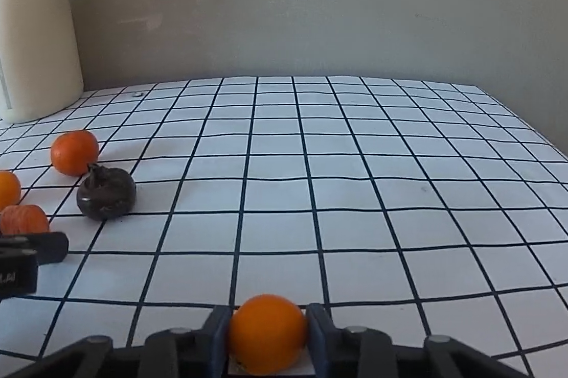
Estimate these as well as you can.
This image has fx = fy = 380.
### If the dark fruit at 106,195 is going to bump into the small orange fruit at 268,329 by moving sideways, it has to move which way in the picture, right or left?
Right.

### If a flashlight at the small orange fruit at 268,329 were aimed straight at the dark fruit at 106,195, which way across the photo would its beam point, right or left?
Left.

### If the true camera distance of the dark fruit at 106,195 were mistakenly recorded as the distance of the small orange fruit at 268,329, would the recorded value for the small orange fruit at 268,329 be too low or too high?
Too high.

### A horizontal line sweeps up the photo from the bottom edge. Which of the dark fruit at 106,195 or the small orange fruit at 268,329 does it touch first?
The small orange fruit.

